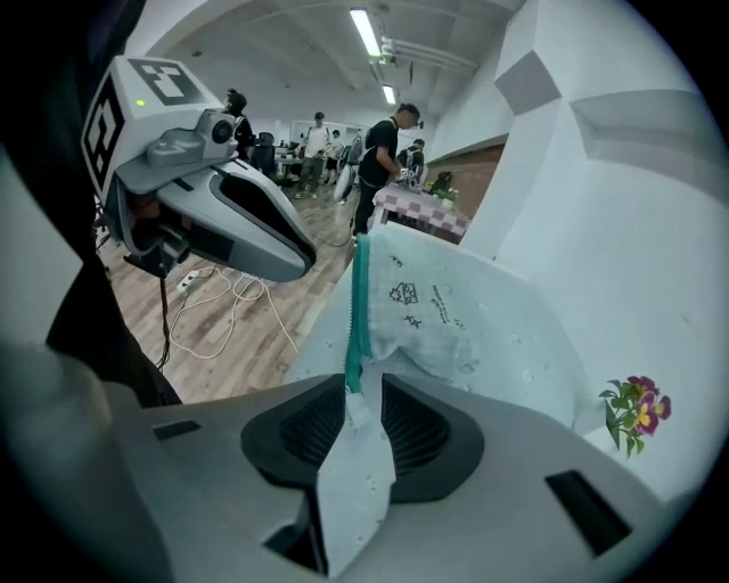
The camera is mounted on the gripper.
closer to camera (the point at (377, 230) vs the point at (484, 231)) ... the point at (377, 230)
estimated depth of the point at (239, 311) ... 100.4 cm
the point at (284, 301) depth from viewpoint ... 117.6 cm
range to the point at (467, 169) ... 159.6 cm
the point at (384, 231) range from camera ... 48.9 cm
